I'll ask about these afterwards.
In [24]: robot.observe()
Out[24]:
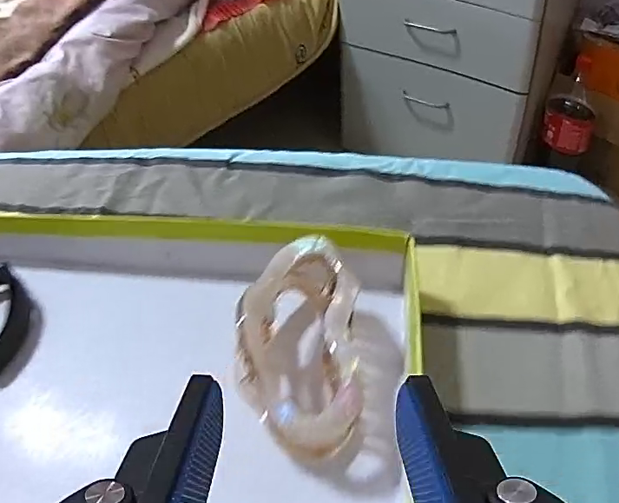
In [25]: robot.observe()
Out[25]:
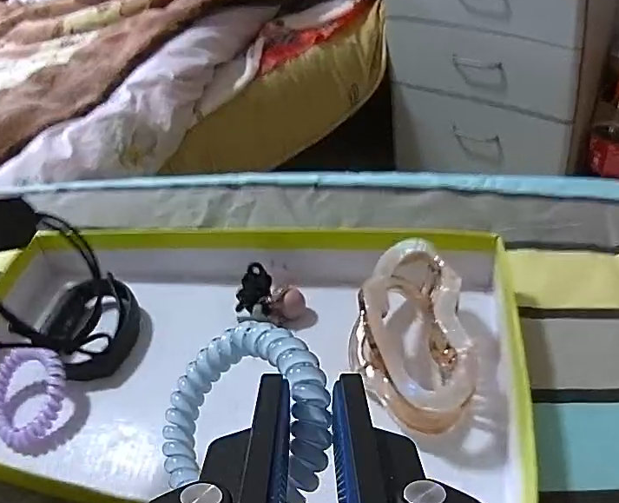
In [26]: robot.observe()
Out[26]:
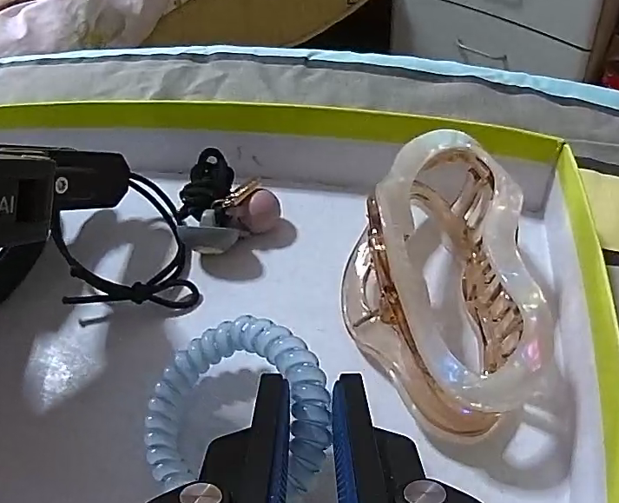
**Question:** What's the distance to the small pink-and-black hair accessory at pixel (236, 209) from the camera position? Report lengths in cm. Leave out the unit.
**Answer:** 17.6

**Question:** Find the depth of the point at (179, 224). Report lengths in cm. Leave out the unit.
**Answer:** 17.8

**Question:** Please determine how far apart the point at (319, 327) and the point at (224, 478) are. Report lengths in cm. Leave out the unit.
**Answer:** 8.1

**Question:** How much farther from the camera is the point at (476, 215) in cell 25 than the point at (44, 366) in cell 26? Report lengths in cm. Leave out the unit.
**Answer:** 17.0

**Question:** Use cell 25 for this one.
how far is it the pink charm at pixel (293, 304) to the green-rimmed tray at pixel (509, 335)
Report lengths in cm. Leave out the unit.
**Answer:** 10.6

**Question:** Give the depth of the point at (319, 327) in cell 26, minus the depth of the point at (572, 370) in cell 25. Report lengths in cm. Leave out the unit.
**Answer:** -6.7

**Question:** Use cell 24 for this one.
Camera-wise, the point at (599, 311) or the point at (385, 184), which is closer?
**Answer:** point at (599, 311)

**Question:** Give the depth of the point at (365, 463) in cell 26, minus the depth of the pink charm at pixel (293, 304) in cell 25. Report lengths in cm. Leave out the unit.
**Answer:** -18.2

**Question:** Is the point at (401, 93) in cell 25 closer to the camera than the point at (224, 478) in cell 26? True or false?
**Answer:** false

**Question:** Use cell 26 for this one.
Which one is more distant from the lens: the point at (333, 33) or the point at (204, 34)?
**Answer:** point at (333, 33)

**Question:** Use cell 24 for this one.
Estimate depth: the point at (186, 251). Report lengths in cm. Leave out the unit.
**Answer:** 26.2

